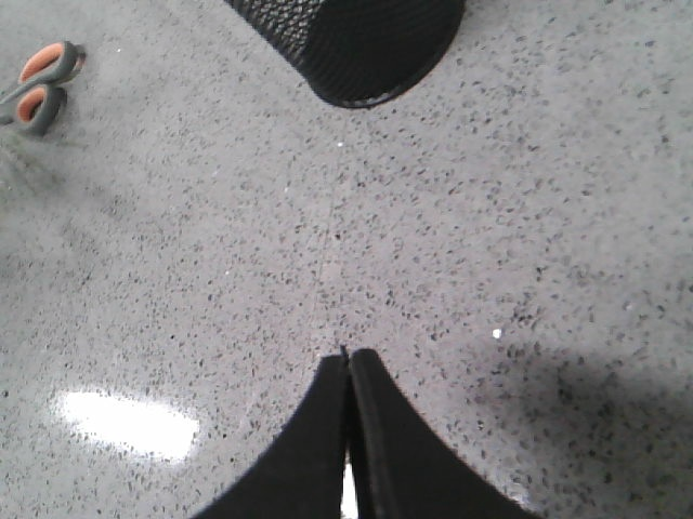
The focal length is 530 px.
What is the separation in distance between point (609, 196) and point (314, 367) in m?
0.12

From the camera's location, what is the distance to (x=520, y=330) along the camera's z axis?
0.17 m

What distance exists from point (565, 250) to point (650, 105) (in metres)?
0.05

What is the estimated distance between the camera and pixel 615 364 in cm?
15.6

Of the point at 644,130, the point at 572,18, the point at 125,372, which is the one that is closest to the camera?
the point at 644,130

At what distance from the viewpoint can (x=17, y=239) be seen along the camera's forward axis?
37.1cm

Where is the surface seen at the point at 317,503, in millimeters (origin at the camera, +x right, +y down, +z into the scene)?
(-4, 30, 63)

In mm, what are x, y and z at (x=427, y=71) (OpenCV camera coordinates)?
(33, -75, 227)

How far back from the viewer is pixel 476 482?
0.07m

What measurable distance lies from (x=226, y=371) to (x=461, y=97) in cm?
15.3

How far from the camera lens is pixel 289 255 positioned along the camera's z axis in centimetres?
23.6

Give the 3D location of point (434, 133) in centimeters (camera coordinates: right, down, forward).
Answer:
(3.4, -4.7, 21.5)

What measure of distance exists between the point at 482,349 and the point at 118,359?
0.19 meters

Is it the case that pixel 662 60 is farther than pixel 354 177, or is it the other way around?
pixel 354 177

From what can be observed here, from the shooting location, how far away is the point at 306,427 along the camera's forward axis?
3.26 inches

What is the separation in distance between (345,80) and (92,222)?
0.19 metres

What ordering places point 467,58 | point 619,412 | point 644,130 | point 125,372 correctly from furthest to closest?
point 125,372
point 467,58
point 644,130
point 619,412

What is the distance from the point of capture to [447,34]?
0.737 feet

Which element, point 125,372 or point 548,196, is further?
point 125,372

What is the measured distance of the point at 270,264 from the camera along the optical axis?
0.789ft

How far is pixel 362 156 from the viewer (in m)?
0.23

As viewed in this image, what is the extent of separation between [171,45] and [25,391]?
228 millimetres

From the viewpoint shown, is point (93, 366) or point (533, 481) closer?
point (533, 481)
